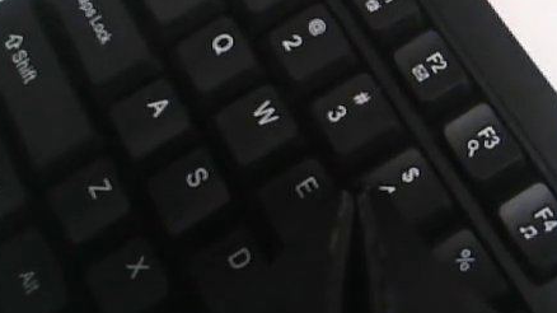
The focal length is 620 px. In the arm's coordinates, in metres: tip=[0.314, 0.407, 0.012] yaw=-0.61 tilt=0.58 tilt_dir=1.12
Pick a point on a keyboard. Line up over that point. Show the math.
Keyboard: at (277, 42)
Going straight down, the gripper lands at: (355, 268)
Gap right in the picture ~ -0.017 m
Gap up in the picture ~ 0.048 m
Picture right, in the arm's axes = (cos(yaw), sin(yaw)) = (cos(-0.61), sin(-0.61)) = (0.820, -0.573)
Picture up, in the arm's axes = (-sin(yaw), cos(yaw)) = (0.573, 0.820)
Move = gap right * picture right + gap up * picture up = -0.017 * (0.820, -0.573) + 0.048 * (0.573, 0.820) = (0.014, 0.049) m
Target = tip + move = (0.314, 0.407) + (0.014, 0.049) = (0.328, 0.456) m
Distance to move = sqrt(0.014**2 + 0.049**2) = 0.051 m
Lined up before the move (within 0.02 m)? 0.051 >= 0.02, so no
